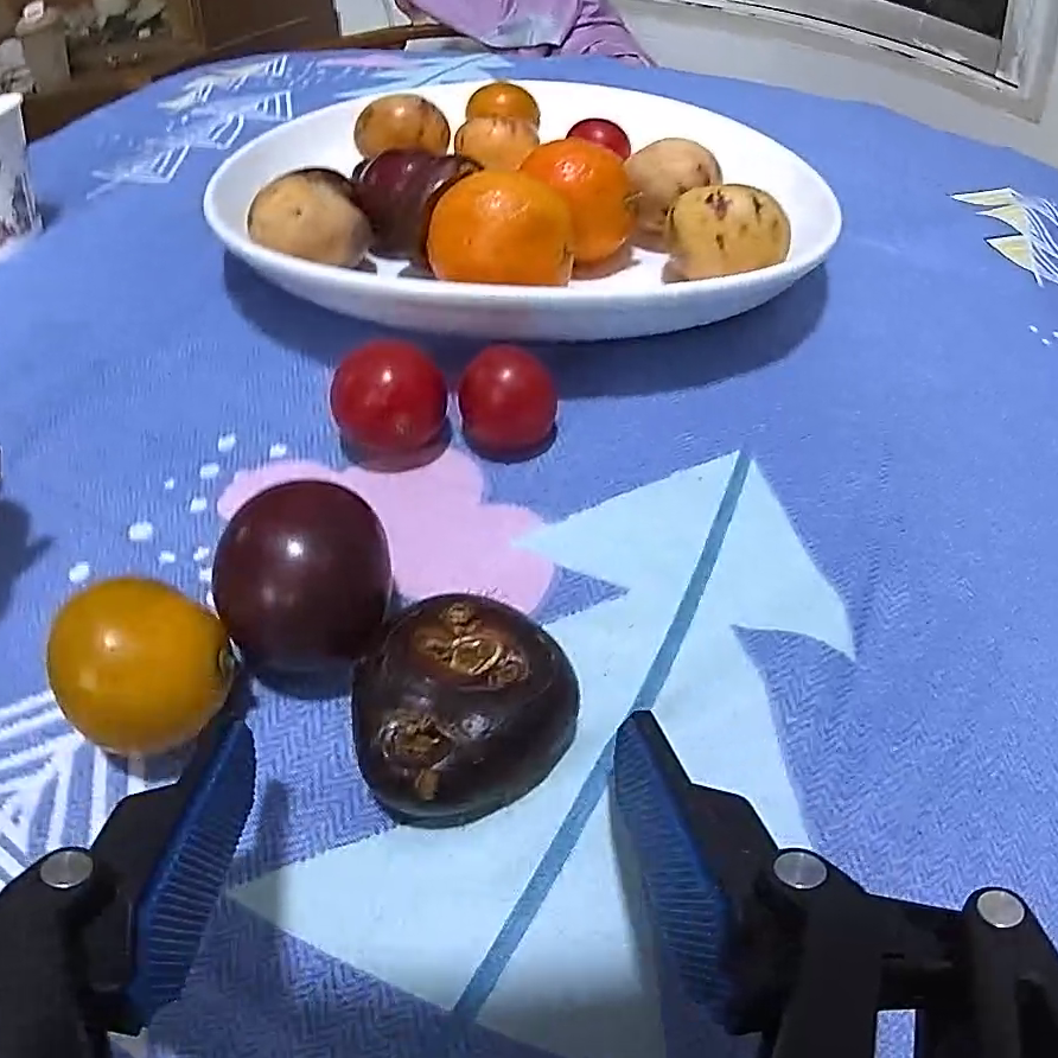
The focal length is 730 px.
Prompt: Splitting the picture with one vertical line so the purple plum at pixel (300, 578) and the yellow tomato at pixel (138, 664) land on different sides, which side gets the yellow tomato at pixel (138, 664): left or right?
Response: Left

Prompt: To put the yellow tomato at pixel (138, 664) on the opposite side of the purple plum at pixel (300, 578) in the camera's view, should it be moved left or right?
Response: Right

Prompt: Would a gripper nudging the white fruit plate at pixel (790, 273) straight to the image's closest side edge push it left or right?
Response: Right

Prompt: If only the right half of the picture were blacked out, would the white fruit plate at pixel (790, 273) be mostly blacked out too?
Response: Yes

